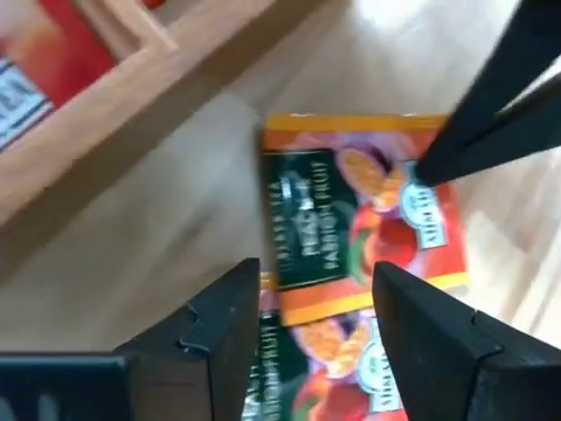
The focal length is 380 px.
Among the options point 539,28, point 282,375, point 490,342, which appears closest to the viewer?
point 490,342

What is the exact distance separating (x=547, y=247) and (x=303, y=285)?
116mm

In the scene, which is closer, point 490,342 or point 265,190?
point 490,342

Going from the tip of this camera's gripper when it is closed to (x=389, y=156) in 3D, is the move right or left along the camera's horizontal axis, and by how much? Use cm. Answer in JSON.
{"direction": "right", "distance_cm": 2.6}

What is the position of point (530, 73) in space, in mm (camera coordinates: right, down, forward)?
(69, -38, 102)

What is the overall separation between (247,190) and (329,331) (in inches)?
2.10

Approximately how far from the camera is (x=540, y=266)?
158 millimetres

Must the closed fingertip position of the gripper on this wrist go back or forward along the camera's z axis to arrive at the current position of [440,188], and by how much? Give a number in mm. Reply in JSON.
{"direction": "forward", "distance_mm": 33}

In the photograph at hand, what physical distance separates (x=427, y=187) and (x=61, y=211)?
119 mm

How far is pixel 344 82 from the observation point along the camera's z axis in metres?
0.131

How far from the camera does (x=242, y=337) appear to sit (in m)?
0.078

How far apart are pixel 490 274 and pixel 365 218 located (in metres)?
0.063

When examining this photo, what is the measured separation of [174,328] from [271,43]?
0.312 ft

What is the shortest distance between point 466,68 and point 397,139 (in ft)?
0.153

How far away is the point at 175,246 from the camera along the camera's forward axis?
0.111 m

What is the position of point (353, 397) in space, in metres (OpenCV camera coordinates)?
(0.024, 0.062, 0.125)

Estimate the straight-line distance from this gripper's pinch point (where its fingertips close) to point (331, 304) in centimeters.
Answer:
2.0

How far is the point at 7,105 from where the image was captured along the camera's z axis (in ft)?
0.322

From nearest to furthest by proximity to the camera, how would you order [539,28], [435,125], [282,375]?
[539,28], [282,375], [435,125]

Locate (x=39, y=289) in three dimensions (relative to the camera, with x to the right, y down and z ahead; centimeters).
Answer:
(-6.3, 2.1, 10.0)

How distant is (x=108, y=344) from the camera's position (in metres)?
0.105

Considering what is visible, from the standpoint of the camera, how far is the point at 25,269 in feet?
0.325

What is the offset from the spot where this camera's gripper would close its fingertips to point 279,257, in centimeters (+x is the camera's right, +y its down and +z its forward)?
(-1.3, -0.5, 1.2)

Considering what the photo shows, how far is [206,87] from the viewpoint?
0.116 meters

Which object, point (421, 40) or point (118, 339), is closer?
point (118, 339)

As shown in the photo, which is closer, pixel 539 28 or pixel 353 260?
pixel 539 28

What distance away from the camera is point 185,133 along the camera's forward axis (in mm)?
113
